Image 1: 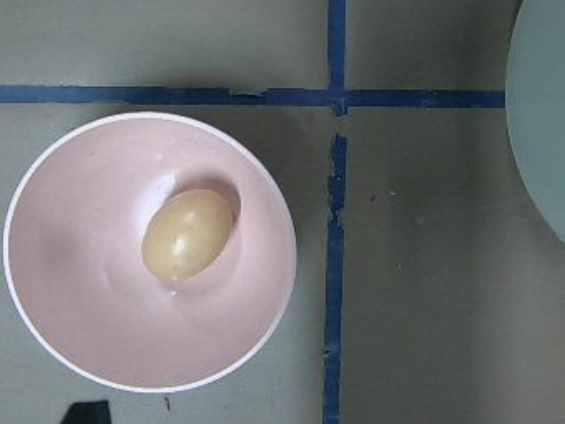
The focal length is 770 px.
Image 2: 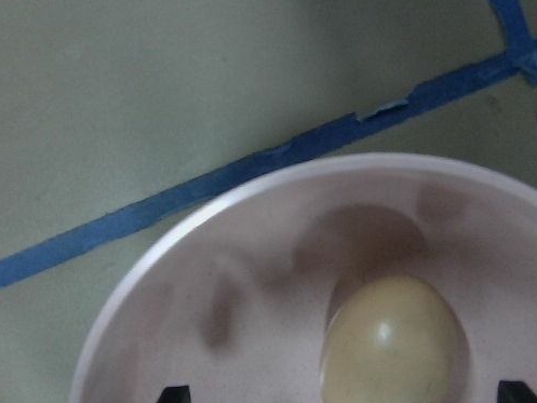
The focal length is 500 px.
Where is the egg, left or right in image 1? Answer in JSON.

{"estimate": "left"}

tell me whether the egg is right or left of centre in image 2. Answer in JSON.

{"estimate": "right"}

